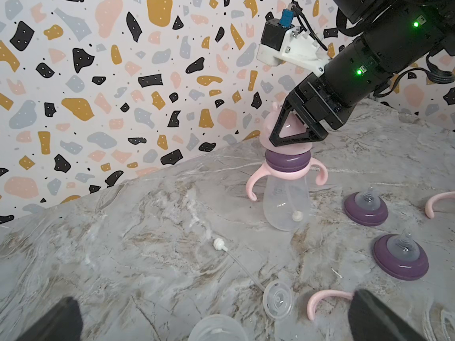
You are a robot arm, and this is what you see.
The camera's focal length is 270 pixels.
Question: How far is the bottle at (286, 203) in front of your fingers, counting only the direction they point? Round it.
Answer: 33 cm

Question: The bottle at (286, 203) sideways from the fingers: how far? Round it.
Answer: Right by 13 cm

